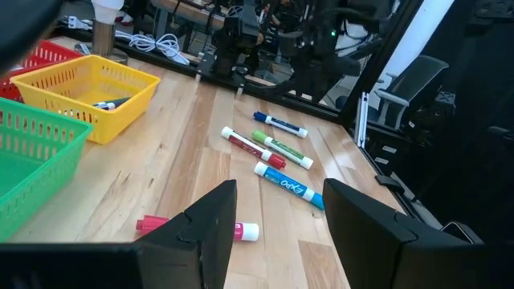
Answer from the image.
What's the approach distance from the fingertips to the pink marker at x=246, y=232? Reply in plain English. Projected onto the approach axis, the distance from the fingertips to the pink marker at x=246, y=232 comes to 13.4 cm.
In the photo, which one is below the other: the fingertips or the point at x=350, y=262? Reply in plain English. In the photo, the point at x=350, y=262 is below the fingertips.
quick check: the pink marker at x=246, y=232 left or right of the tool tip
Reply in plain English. Compared with the jaws, the pink marker at x=246, y=232 is off to the left.
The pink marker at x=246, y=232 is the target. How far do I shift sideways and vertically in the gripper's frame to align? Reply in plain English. The alignment correction needed for the pink marker at x=246, y=232 in the gripper's frame is 2.3 cm to the left and 12.6 cm down.
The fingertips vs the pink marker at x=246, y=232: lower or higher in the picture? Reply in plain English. The fingertips are higher in the picture.
